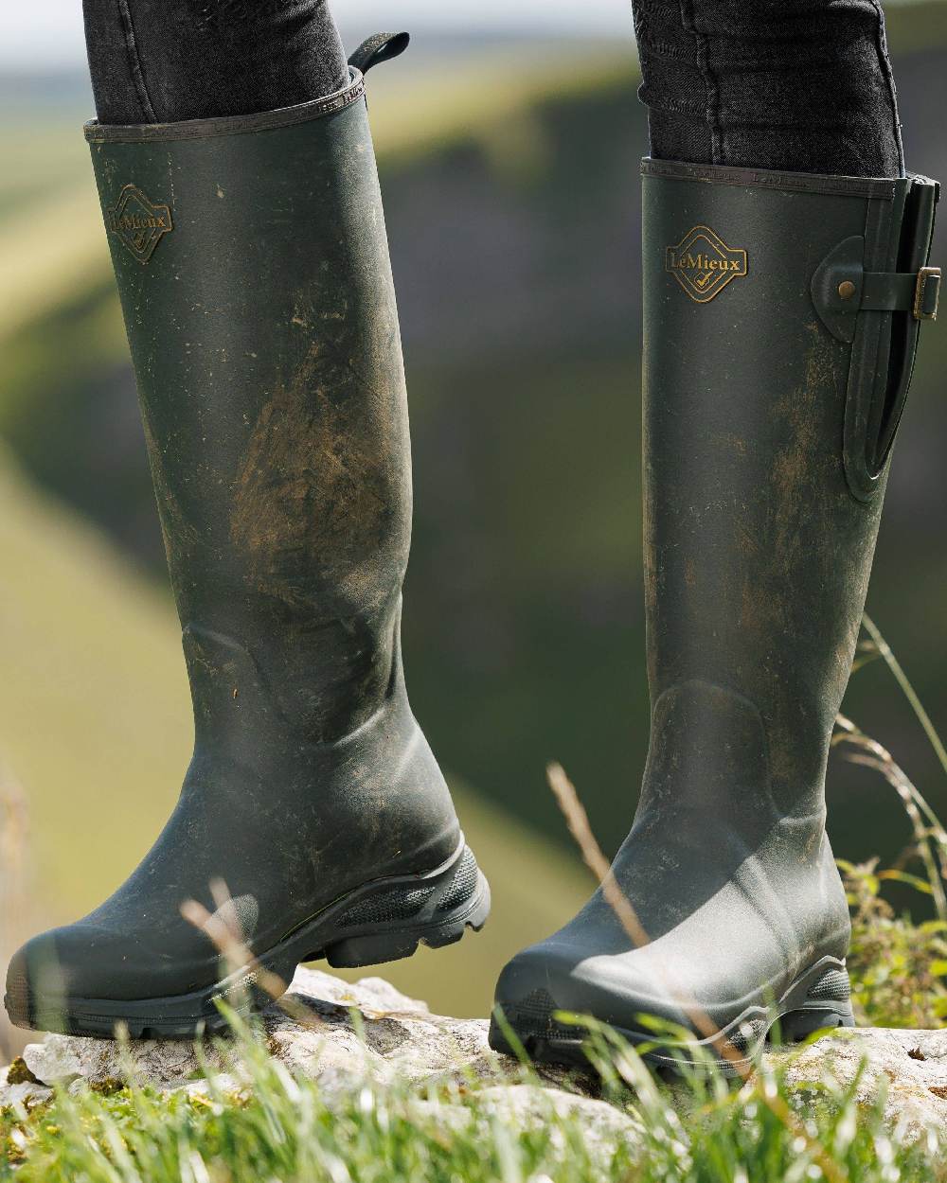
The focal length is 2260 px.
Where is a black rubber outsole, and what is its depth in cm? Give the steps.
Location: (321, 937)
Edges: (19, 1026), (488, 888)
Apparent size = √((488 − 19)² + (1026 − 888)²) = 489 px
True size ≈ 23.0 cm
Depth = focal length × true size / apparent size = 2260 × 23.0 / 489 = 106.3 cm
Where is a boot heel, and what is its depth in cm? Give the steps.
Location: (411, 916)
Edges: (322, 955), (487, 884)
Apparent size = √((487 − 322)² + (955 − 884)²) = 180 px
True size ≈ 8.5 cm
Depth = focal length × true size / apparent size = 2260 × 8.5 / 180 = 106.7 cm
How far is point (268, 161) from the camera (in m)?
0.986
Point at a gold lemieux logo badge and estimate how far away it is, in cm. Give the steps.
Location: (138, 221)
Edges: (123, 188), (152, 254)
Apparent size = √((152 − 123)² + (254 − 188)²) = 72 px
True size ≈ 3.2 cm
Depth = focal length × true size / apparent size = 2260 × 3.2 / 72 = 100.4 cm
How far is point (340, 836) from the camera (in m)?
1.043
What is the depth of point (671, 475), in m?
1.019
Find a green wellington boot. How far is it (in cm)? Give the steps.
Location: (269, 569)
Edges: (212, 1016), (269, 114)
Apparent size = √((269 − 212)² + (1016 − 114)²) = 904 px
True size ≈ 40.8 cm
Depth = focal length × true size / apparent size = 2260 × 40.8 / 904 = 102.0 cm
